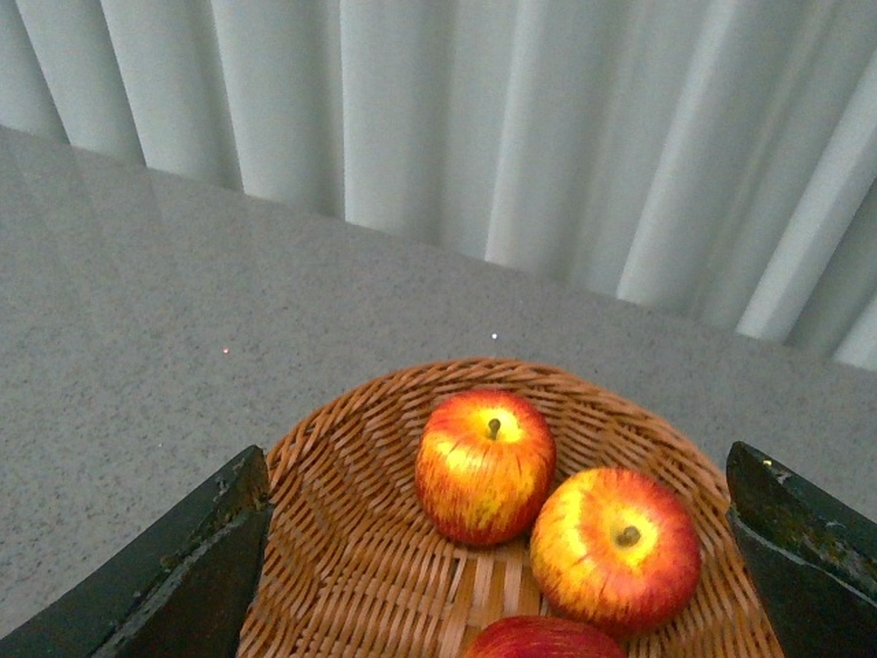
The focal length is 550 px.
Which way is the wicker basket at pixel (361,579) from the hand, and how far along each of the hand's axes?
[A] right: 47 mm; down: 174 mm; forward: 100 mm
[B] left: 47 mm; up: 174 mm; forward: 100 mm
[C] left: 47 mm; down: 174 mm; forward: 100 mm
[D] right: 47 mm; up: 174 mm; forward: 100 mm
Answer: [C] left: 47 mm; down: 174 mm; forward: 100 mm
